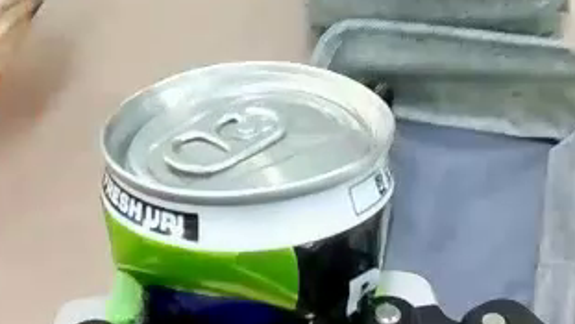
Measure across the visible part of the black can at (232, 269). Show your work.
Physical span: about 4.4 cm
Opposite edges: (119, 269), (378, 269)
Span in pixels = 378 - 119 = 259 px
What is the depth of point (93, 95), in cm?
63.0
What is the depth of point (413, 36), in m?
0.49
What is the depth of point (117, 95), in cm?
62.2
